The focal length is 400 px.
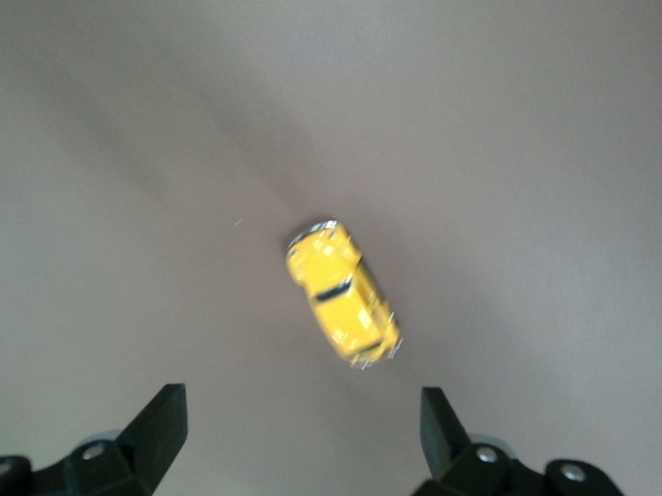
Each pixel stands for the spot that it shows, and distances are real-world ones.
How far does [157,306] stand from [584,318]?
0.325 meters

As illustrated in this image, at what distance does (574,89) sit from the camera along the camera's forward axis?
249 mm

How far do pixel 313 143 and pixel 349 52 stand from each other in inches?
2.41

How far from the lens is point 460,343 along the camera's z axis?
0.998ft

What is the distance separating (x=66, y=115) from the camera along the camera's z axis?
0.918 feet

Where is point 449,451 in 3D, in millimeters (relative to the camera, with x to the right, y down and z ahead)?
(33, 58, 113)

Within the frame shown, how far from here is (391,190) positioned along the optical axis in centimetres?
27.7

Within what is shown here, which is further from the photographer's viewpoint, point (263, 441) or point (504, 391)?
point (263, 441)

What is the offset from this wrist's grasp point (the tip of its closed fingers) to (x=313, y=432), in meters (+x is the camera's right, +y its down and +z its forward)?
(-0.006, 0.095, 0.174)

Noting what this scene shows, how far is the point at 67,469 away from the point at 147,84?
0.246 metres

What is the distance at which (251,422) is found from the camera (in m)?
0.339

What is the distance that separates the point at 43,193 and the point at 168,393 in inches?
9.61

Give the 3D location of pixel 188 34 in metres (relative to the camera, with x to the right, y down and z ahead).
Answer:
(-0.094, -0.140, 0.259)

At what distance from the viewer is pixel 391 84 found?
0.844 feet

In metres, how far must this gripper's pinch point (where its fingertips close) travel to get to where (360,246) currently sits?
0.144

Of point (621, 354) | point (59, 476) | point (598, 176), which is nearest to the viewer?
point (59, 476)

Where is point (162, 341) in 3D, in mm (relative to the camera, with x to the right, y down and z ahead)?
(-139, 75, 325)

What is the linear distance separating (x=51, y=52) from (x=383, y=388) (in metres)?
0.341

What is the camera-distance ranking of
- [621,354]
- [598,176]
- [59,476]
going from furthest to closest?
[621,354] > [598,176] > [59,476]

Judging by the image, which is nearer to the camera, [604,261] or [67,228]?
[604,261]

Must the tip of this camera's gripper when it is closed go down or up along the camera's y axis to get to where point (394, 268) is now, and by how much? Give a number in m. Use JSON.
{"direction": "up", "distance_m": 0.046}

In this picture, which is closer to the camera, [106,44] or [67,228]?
[106,44]

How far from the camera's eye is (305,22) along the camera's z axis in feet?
0.825

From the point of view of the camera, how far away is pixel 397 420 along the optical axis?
327 mm

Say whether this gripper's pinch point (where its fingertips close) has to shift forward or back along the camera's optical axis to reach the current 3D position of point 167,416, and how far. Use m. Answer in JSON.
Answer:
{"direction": "back", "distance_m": 0.031}

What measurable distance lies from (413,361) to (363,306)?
77 mm

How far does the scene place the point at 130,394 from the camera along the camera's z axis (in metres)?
0.342
